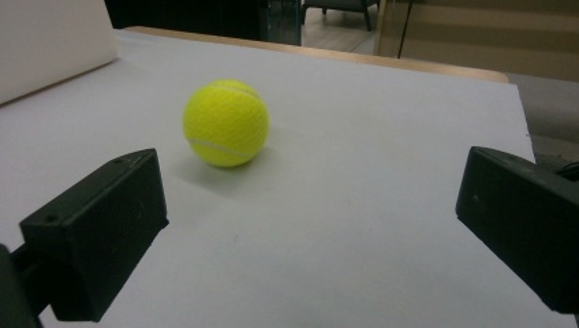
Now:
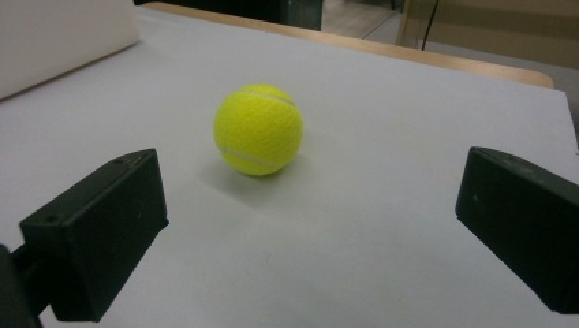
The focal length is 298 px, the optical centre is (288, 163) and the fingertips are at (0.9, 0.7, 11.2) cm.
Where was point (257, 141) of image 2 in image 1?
[223, 130]
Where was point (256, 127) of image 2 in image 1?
[220, 116]
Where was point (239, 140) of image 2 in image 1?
[206, 129]
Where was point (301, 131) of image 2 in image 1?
[266, 121]
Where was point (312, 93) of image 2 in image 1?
[282, 95]
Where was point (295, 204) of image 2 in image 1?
[263, 191]
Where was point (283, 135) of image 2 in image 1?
[247, 124]
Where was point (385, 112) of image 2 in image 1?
[352, 109]
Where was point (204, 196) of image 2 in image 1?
[175, 187]
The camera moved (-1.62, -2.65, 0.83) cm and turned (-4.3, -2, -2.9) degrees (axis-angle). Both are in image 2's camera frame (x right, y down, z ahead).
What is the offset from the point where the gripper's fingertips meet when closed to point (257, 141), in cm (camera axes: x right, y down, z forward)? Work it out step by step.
In image 1: (223, 130)
Lens distortion: small
With the camera's turn undone = (223, 130) rotated by (4.3, 2, 2.9) degrees = (235, 104)
Shift in y = 104 - 141 = -37 px
Pixels from centre = 104 - 163 = -59 px
Depth = (focal length × move down - pixels from centre × move ahead) / shift = (298 × (-2.65) - (-59) × 0.83) / (-37) = (-789.7 - (-48.97)) / (-37) = -740.73 / (-37) = 20.0 cm
Right of the camera = (x - centre x) × depth / focal length = (257 - 288) × 20.0 / 298 = -2.1 cm
Down from the camera = (y - centre y) × depth / focal length = (141 - 163) × 20.0 / 298 = -1.5 cm
Offset = (right, down, depth) - fingertips = (-2.1, -1.5, 20.0) - (0.9, 0.7, 11.2) = (-3.0, -2.2, 8.8) cm
Between the fingers? no
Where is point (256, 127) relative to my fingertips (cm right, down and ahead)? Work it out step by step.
In image 1: (220, 116)
Lens distortion: small
With the camera's turn undone = (220, 116) rotated by (4.3, 2, 2.9) degrees = (233, 90)
Shift in y = 90 - 127 = -37 px
Pixels from centre = 90 - 163 = -73 px
Depth = (focal length × move down - pixels from centre × move ahead) / shift = (298 × (-2.65) - (-73) × 0.83) / (-37) = (-789.7 - (-60.59)) / (-37) = -729.11 / (-37) = 19.7 cm
Right of the camera = (x - centre x) × depth / focal length = (256 - 288) × 19.7 / 298 = -2.1 cm
Down from the camera = (y - centre y) × depth / focal length = (127 - 163) × 19.7 / 298 = -2.4 cm
Offset = (right, down, depth) - fingertips = (-2.1, -2.4, 19.7) - (0.9, 0.7, 11.2) = (-3.0, -3.1, 8.5) cm
Between the fingers? no
